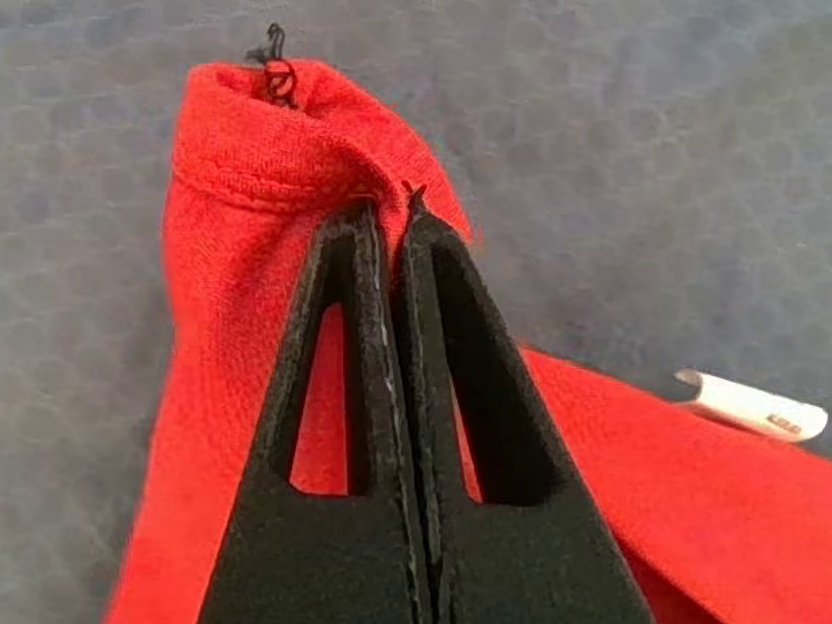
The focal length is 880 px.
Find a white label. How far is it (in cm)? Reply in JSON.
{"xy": [750, 406], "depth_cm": 17.1}
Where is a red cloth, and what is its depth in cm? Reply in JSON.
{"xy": [280, 152], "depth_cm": 13.0}
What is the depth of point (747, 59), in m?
0.184
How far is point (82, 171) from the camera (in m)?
0.166
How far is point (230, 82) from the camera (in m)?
0.139
